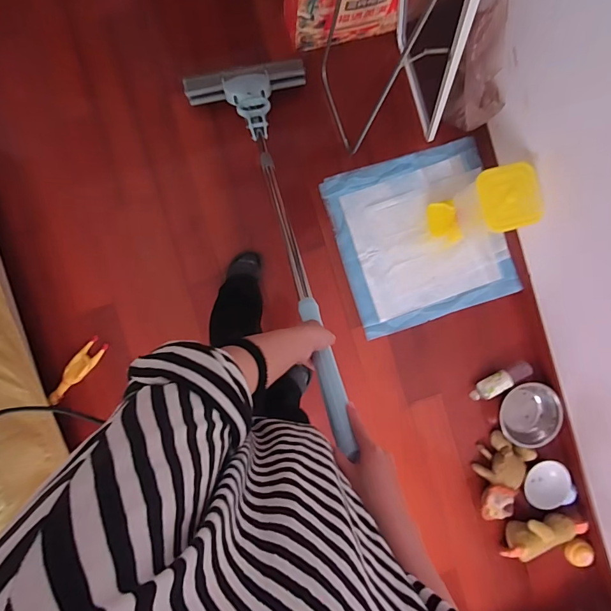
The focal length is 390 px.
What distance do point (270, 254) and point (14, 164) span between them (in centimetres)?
89.9

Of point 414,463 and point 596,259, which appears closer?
point 596,259

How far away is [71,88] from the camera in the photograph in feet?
4.383

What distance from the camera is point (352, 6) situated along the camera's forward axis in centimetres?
114.6

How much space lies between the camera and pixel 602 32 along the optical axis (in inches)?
33.65

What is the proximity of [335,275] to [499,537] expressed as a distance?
3.569 ft

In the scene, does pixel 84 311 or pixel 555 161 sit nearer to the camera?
pixel 555 161

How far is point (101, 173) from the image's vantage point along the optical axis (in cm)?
133.0

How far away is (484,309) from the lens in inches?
54.49

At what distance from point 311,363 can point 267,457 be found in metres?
0.264

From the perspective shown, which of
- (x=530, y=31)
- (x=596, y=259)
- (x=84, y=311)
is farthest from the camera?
(x=84, y=311)

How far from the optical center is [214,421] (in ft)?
0.917

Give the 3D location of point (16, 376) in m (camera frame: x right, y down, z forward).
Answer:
(-0.809, 0.199, 1.097)

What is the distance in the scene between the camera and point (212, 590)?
171mm

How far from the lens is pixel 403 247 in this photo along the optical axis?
4.487ft

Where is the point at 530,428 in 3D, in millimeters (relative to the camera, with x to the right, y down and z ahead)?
(801, 440, 1394)

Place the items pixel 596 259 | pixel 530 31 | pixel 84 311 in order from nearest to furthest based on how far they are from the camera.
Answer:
1. pixel 530 31
2. pixel 596 259
3. pixel 84 311

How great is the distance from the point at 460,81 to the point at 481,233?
48.9 centimetres

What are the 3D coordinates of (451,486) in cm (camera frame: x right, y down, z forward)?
(51.6, 64.2, 138.4)

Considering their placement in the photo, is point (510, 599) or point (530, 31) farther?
point (510, 599)

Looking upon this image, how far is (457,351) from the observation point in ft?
4.597

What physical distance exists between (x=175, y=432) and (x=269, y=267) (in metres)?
1.148

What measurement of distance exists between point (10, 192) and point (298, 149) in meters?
0.963
